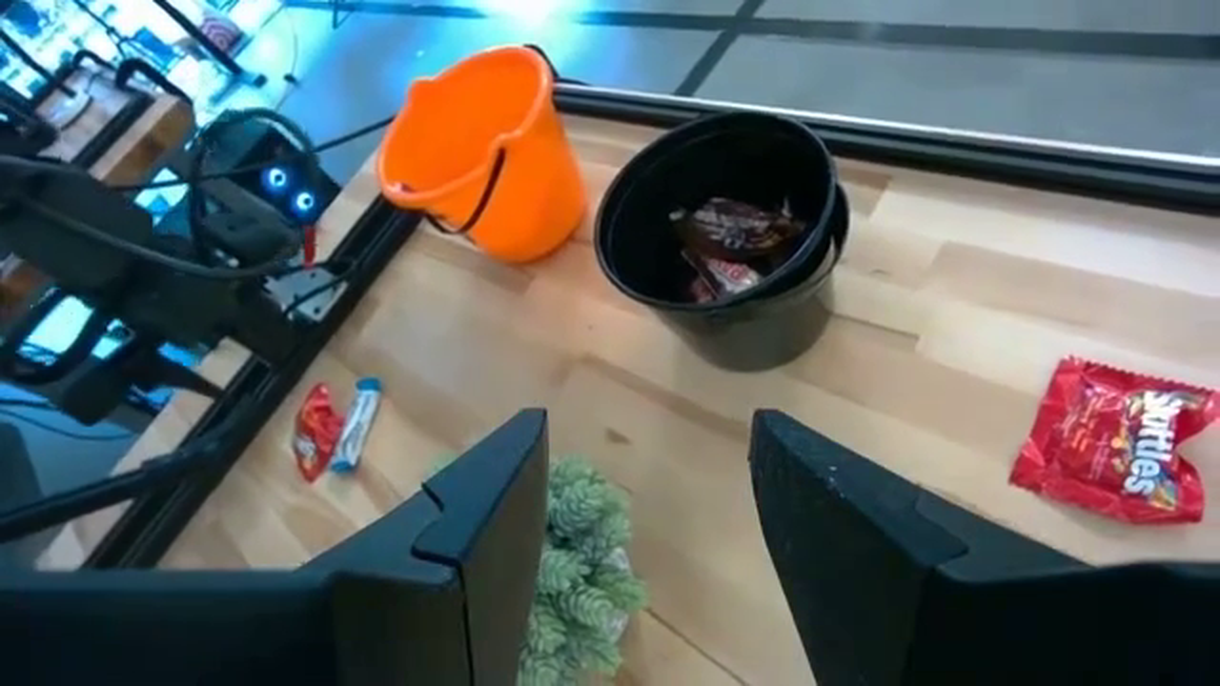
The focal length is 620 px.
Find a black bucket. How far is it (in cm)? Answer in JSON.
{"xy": [744, 155], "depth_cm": 41.0}
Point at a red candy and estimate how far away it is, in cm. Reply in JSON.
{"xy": [1098, 460], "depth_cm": 30.6}
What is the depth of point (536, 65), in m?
0.49
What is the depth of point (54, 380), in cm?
41.8
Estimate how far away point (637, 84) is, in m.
2.05
